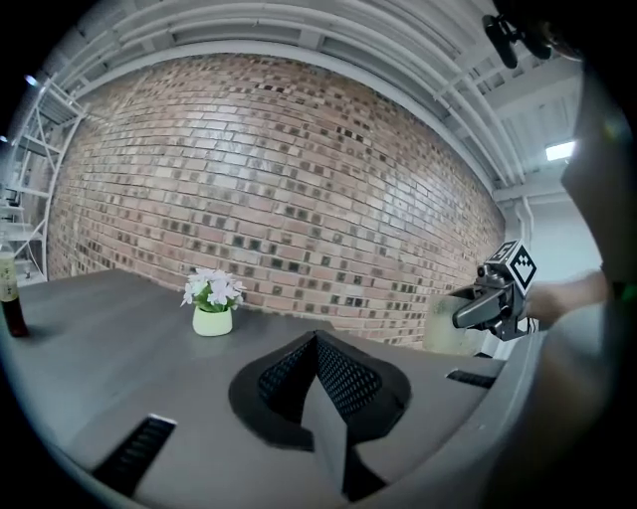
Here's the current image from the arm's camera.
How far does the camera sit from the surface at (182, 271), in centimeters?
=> Around 55.0 centimeters.
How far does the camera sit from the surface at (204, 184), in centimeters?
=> Around 55.6 centimeters.
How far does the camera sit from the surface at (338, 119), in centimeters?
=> Around 70.0 centimeters.
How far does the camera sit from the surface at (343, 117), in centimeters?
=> Around 70.7 centimeters.
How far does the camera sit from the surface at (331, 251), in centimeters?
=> Around 72.1 centimeters.
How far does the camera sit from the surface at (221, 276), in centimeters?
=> Around 39.5 centimeters.
